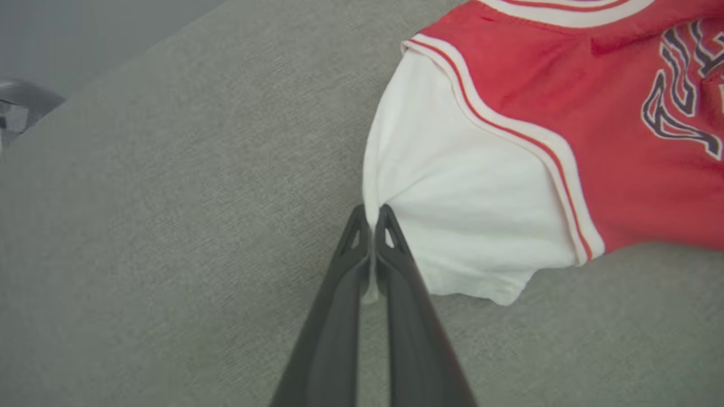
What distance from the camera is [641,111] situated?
0.538 ft

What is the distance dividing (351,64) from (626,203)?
7.46 inches

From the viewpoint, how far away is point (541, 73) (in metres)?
0.173

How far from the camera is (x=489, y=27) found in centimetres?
17.7

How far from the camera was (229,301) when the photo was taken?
0.544ft

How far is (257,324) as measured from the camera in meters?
0.163

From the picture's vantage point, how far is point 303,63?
195 millimetres

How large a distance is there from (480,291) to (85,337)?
24.8 centimetres

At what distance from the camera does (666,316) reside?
16.2 cm

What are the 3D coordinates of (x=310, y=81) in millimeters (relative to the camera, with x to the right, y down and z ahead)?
(-35, -79, 191)

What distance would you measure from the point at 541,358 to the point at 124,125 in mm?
316

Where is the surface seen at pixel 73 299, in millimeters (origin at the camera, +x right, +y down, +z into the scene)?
(-190, 70, 172)

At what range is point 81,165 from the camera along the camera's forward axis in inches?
7.43

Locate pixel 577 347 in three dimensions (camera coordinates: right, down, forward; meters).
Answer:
(0.130, 0.092, 0.160)

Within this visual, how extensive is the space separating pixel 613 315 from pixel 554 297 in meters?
0.040

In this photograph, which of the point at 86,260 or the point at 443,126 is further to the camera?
the point at 86,260

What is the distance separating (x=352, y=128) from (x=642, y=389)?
0.807 feet

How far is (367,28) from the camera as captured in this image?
0.199 metres

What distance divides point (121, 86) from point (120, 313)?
0.543 ft

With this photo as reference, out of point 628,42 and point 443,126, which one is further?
point 628,42
